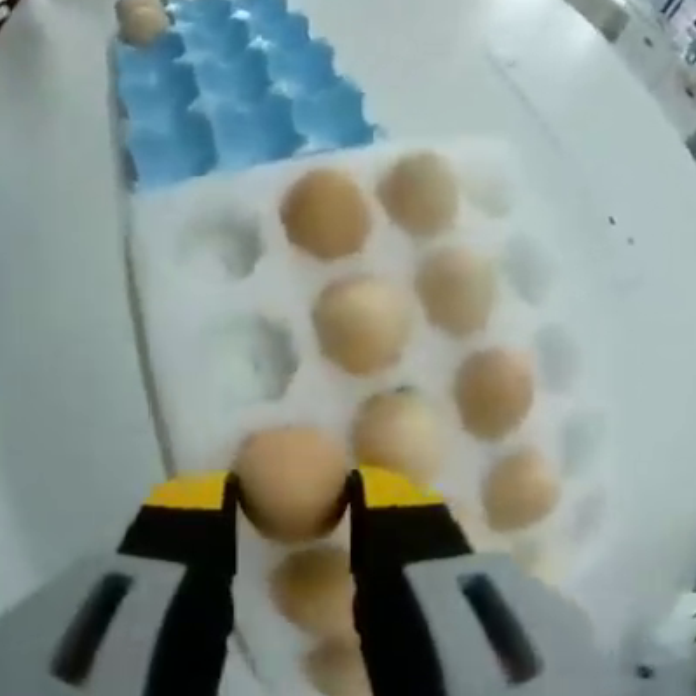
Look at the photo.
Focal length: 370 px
<question>What distance separates the smooth brown egg at [419, 192] from the camera, in mm? A rough figure will do. Don't use digits.</question>
<answer>one hundred sixty-two millimetres</answer>
<question>Please check if the tan egg at [327, 217]'s width goes beyond 24 millimetres.</question>
<answer>yes</answer>
<question>how far is the tan egg at [327, 217] from the smooth brown egg at [419, 192] in real life
(Unit: mm) A rough figure will do. Don't use digits.</question>
<answer>forty-eight millimetres</answer>
